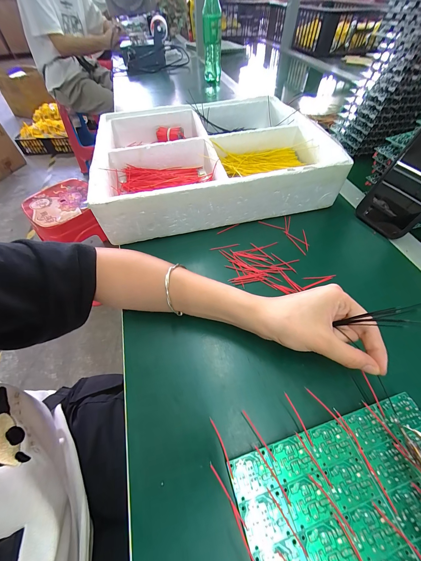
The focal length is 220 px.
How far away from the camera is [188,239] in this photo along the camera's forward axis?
0.362 metres

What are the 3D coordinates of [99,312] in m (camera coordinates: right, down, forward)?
(-0.582, 0.166, 1.163)

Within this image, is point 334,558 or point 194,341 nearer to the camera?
point 334,558

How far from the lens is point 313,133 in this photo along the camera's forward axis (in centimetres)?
38.3

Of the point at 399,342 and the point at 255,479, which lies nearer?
the point at 255,479

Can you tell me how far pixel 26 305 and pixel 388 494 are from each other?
33.0cm

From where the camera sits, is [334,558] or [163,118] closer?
[334,558]

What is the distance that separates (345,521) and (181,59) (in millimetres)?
1489

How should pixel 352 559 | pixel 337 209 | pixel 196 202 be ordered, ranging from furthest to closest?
1. pixel 337 209
2. pixel 196 202
3. pixel 352 559

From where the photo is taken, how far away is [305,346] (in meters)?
0.200

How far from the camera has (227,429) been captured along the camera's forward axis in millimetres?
205

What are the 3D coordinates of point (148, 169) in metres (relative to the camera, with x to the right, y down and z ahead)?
(-0.112, -0.201, 0.402)

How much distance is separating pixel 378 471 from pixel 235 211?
0.320m

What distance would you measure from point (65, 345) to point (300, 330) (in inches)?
47.59

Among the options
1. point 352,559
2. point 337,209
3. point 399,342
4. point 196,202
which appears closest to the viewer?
point 352,559

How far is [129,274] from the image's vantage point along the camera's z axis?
0.245 m

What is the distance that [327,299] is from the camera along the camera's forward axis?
200 mm

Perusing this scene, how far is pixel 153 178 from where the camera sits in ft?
1.304

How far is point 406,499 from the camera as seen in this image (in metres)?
0.164

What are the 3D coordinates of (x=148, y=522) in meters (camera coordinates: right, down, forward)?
(-0.048, 0.186, 0.171)

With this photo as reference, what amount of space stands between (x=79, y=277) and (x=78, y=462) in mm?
237

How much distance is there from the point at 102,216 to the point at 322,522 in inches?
14.75

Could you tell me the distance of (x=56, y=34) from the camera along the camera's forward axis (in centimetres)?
146.2
